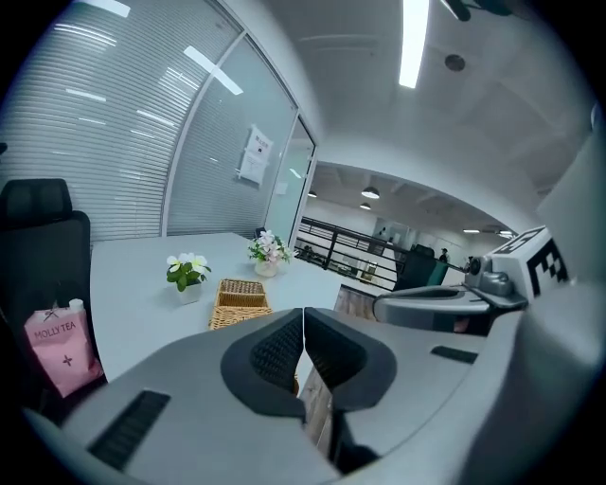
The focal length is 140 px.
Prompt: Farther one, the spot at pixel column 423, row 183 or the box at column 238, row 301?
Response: I think the spot at pixel column 423, row 183.

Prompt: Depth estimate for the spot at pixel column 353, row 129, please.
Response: It's 2.22 meters away.

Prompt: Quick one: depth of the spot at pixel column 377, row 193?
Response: I'd say 3.45 meters.

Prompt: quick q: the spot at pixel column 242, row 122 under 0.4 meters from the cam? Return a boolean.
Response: false

